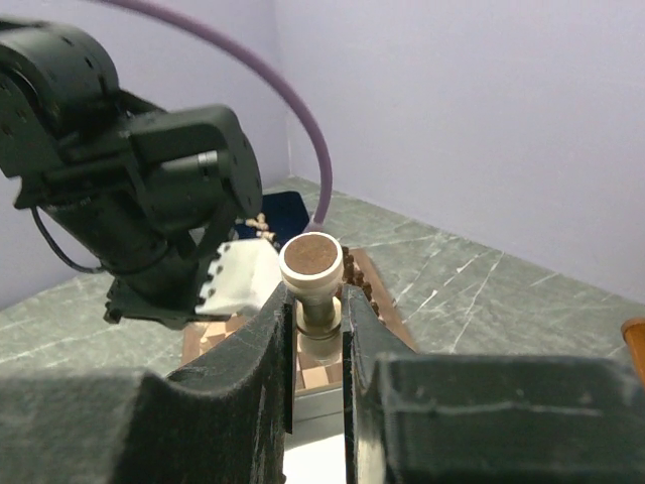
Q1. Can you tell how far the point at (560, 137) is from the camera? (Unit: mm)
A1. 603mm.

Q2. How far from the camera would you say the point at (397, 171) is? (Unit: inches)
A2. 33.4in.

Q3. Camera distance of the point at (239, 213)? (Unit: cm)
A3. 26.3cm.

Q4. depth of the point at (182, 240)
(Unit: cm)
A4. 31.8cm.

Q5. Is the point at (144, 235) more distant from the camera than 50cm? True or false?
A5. False.

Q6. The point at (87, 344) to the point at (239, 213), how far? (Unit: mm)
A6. 495mm.

